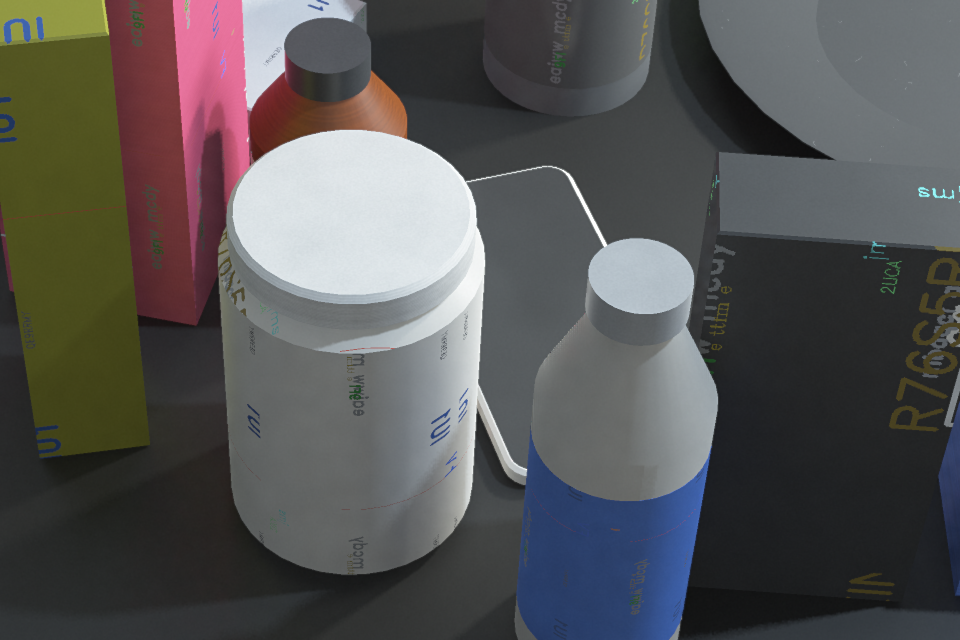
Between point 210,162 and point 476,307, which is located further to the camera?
point 210,162

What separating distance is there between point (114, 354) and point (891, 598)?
27.6 cm

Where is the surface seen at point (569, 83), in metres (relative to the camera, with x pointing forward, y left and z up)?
(0.937, -0.036, 0.096)

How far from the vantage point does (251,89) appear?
2.981 feet

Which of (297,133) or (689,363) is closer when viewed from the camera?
(689,363)

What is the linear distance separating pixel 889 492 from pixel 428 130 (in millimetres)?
282

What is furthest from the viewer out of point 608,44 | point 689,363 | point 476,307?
point 608,44

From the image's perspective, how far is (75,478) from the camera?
0.809m

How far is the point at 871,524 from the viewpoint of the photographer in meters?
0.756

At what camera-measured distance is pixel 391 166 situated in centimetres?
72.6

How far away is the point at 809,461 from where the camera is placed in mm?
735

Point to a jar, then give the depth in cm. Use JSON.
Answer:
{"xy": [351, 349], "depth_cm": 69.8}

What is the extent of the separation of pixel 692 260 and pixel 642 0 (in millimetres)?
109

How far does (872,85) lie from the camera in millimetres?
964

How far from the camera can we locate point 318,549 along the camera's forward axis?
30.29 inches

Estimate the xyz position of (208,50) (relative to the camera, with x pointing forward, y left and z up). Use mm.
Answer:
(805, 94, 94)

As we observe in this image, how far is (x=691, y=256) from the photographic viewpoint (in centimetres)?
89.6

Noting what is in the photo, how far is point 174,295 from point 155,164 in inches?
2.56
